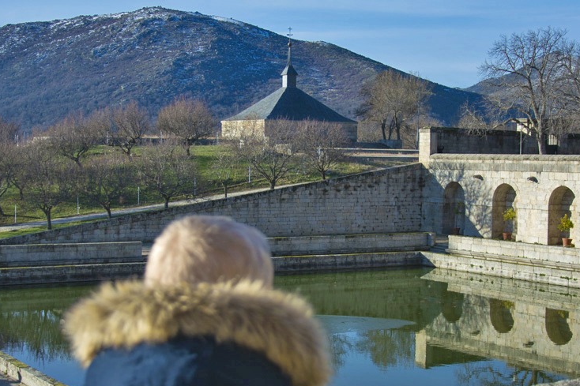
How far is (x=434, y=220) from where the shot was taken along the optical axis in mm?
36506

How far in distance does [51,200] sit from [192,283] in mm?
37659

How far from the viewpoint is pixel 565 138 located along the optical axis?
4182 cm

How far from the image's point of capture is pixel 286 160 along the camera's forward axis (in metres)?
43.0

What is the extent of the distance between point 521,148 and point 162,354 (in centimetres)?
4096

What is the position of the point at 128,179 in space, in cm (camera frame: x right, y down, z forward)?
(-771, -64, 4230)

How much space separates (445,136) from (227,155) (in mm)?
12753

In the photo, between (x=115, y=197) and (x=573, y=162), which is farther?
(x=115, y=197)

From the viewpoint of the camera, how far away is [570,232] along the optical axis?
1212 inches

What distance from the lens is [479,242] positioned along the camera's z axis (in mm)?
30743

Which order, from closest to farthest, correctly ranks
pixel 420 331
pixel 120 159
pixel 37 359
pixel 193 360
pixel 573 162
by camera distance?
pixel 193 360, pixel 37 359, pixel 420 331, pixel 573 162, pixel 120 159

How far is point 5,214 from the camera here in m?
39.3

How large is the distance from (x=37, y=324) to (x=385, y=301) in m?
9.91

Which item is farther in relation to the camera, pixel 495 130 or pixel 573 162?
pixel 495 130

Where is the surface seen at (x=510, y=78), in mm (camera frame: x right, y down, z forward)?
(11509, -5967, 45931)

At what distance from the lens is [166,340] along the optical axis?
1.90m

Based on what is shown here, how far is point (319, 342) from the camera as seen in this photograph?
204 cm

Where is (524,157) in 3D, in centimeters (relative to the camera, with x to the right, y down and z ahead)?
(859, -130, 3224)

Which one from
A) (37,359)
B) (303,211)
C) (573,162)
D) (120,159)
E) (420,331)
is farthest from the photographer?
(120,159)

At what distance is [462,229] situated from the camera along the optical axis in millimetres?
35698

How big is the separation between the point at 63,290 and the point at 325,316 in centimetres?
780

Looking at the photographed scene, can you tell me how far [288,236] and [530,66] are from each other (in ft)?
51.0

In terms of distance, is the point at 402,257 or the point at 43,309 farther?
the point at 402,257
